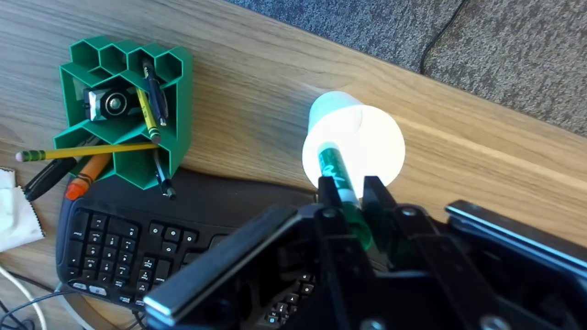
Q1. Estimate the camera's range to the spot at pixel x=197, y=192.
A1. 39.9cm

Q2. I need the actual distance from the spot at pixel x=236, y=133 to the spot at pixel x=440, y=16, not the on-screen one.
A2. 91.6cm

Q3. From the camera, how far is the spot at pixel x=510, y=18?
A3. 102.3cm

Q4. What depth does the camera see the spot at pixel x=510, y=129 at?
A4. 39.7cm

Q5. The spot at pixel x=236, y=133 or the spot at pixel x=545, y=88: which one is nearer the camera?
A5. The spot at pixel x=236, y=133

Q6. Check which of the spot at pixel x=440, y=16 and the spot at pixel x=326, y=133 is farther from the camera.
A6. The spot at pixel x=440, y=16

